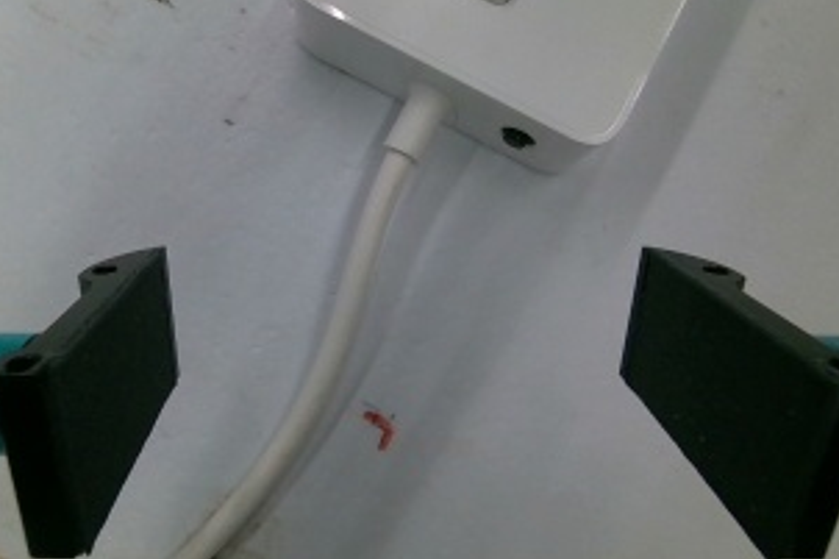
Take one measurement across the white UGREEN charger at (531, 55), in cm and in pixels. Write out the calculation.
Physical size ≈ 8.5 cm
Endpoints: (315, 55), (657, 55)
Size in the image = 657 − 315 = 342 px
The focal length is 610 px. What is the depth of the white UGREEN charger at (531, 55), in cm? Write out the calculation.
Distance from the camera = focal length × physical size ÷ size in the image = 610 × 8.5 ÷ 342 = 15.2 cm
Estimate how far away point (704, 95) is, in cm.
16.9
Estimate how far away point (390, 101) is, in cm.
16.8
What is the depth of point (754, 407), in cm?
7.7
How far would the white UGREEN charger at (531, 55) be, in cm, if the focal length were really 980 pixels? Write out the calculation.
Distance from the camera = focal length × physical size ÷ size in the image = 980 × 8.5 ÷ 342 = 24.4 cm
